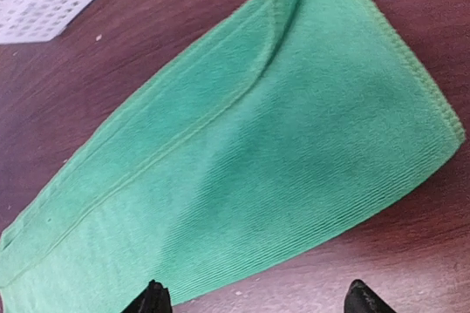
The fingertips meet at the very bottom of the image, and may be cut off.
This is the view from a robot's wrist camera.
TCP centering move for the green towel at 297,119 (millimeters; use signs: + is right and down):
(21, -38)
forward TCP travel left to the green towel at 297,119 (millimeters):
75
